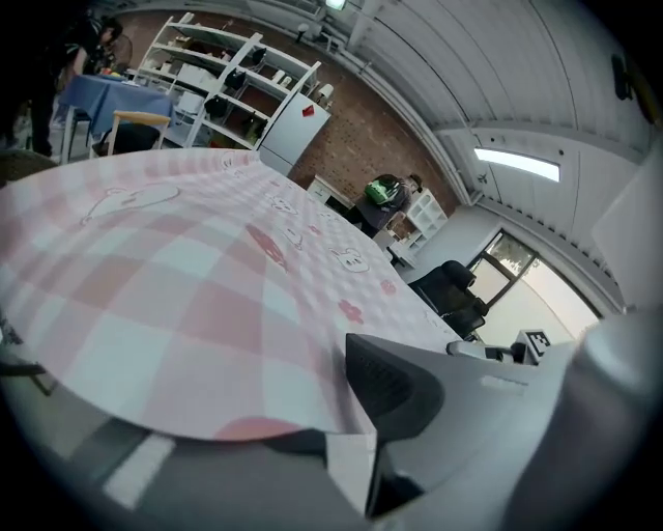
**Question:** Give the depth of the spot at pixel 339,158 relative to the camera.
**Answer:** 2361 mm

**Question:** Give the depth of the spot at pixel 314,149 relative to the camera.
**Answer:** 2229 mm

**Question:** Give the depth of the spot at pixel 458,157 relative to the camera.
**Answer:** 2174 mm

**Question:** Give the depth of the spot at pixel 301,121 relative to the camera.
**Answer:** 1530 mm

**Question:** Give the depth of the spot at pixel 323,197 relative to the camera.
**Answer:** 2216 mm

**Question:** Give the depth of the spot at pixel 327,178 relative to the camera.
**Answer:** 2546 mm

